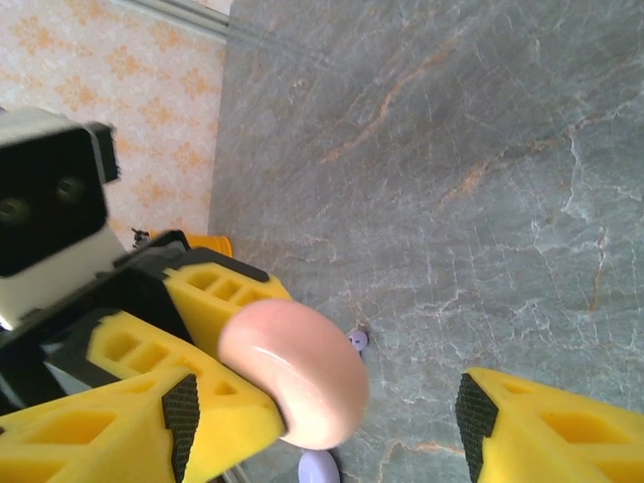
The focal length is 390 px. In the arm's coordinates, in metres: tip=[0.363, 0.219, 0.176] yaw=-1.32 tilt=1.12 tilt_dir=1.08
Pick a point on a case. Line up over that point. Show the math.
Case: pixel (297, 372)
Spot straight below the gripper: (618, 351)
Gap right in the picture ≈ -0.011 m
Gap up in the picture ≈ 0.002 m
Picture right, in the arm's axes = (cos(yaw), sin(yaw)) = (cos(-1.32), sin(-1.32)) = (0.248, -0.969)
Picture up, in the arm's axes = (-sin(yaw), cos(yaw)) = (0.969, 0.248)
Move = gap right × picture right + gap up × picture up = -0.011 × (0.248, -0.969) + 0.002 × (0.969, 0.248) = (-0.001, 0.011) m
New position = tip + move = (0.363, 0.219) + (-0.001, 0.011) = (0.362, 0.230) m
Distance to move = √((-0.001)² + 0.011²) = 0.011 m
Lined up to begin with (within 0.02 m)? 0.011 < 0.02, so yes
